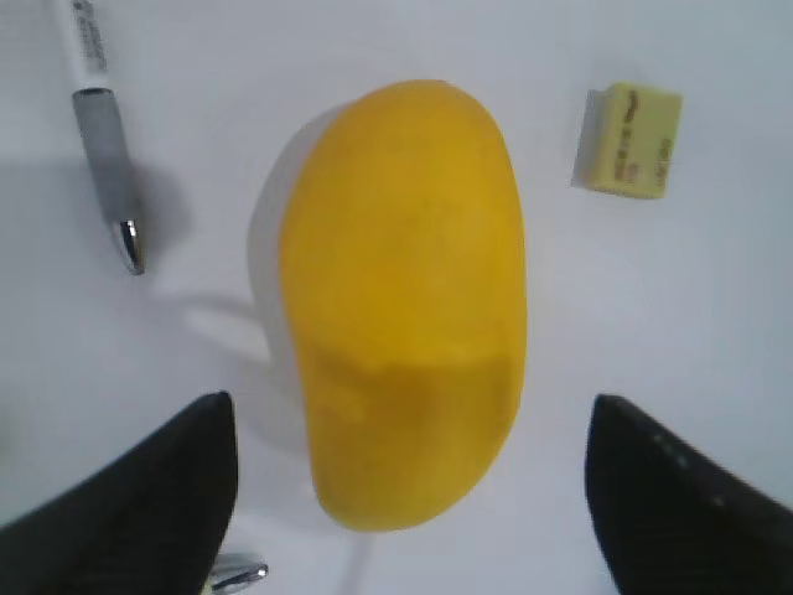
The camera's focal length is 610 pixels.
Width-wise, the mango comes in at 64 mm.
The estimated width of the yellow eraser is 21 mm.
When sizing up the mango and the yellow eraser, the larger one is the mango.
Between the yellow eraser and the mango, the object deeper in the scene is the yellow eraser.
